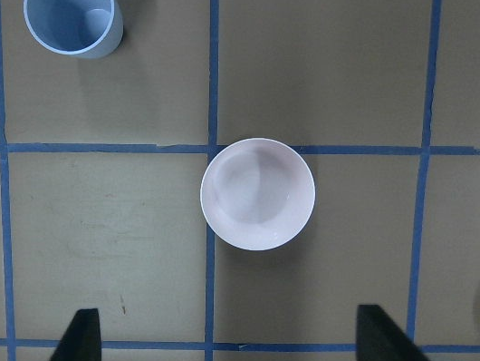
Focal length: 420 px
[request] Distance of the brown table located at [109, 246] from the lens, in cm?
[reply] roughly 49.5 centimetres
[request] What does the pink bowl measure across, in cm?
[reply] roughly 12.4 centimetres
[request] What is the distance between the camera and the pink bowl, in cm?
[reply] roughly 48.3 centimetres
